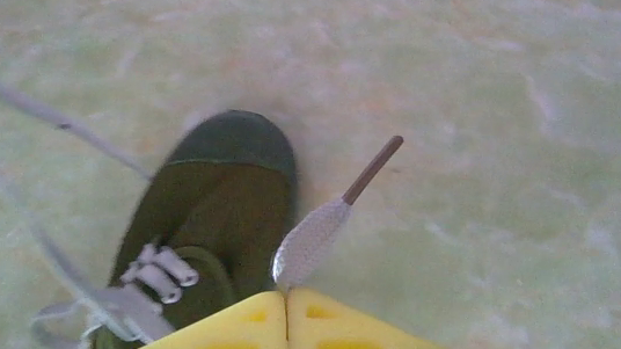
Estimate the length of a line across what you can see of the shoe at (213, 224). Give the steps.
True size ≈ 12.6 cm
Edges: (170, 323), (262, 117)
Apparent size = √((262 − 170)² + (323 − 117)²) = 226 px
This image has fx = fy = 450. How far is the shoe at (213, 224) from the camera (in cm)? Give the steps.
Depth = focal length × true size ÷ apparent size = 450 × 12.6 ÷ 226 = 25.1 cm
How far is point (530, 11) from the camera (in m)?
0.295
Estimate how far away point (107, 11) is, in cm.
42.3
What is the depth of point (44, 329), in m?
0.304
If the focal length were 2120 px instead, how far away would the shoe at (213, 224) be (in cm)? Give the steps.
Depth = focal length × true size ÷ apparent size = 2120 × 12.6 ÷ 226 = 118.2 cm
